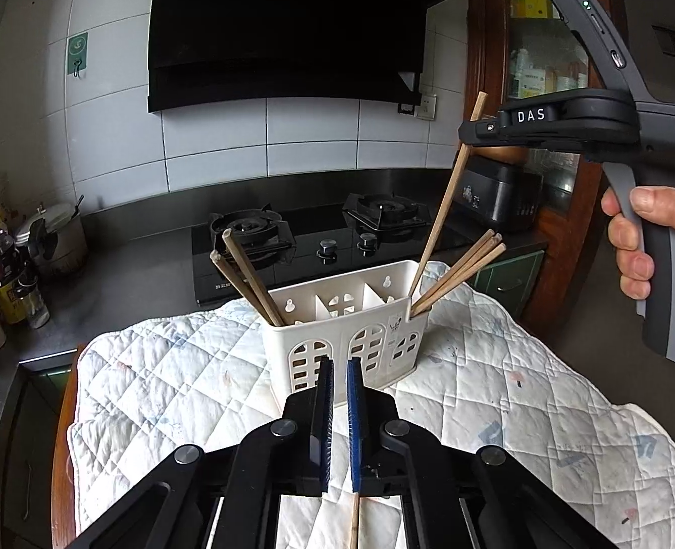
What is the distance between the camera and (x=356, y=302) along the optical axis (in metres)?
0.37

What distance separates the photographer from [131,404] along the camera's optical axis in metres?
0.32

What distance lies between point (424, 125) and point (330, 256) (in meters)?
0.78

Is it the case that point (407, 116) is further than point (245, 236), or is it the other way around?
point (407, 116)

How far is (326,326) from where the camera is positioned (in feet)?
0.93

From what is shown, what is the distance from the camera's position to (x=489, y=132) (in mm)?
187

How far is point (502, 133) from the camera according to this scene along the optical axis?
0.18 m

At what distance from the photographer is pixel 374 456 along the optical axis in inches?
2.85

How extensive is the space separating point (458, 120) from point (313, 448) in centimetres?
143.7

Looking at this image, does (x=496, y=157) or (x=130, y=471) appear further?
(x=496, y=157)

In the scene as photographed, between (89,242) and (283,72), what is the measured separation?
805 millimetres

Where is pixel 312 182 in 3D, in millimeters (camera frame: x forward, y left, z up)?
(1044, 86, 318)

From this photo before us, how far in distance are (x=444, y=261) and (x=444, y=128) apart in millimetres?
755

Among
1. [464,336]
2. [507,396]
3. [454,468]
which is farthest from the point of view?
[464,336]

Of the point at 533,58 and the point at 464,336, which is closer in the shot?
the point at 464,336

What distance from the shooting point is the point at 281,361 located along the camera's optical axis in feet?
0.96

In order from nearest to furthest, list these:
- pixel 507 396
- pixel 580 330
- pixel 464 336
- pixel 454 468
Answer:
pixel 454 468 → pixel 507 396 → pixel 464 336 → pixel 580 330

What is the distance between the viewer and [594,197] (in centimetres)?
75.4

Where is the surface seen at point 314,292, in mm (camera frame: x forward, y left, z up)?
(338, 25, -19)

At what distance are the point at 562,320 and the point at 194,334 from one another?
4.438 ft

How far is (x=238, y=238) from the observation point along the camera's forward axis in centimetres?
72.0

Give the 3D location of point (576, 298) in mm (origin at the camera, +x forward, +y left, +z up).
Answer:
(1061, -1044, -93)

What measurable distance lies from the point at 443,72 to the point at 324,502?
1.40 meters
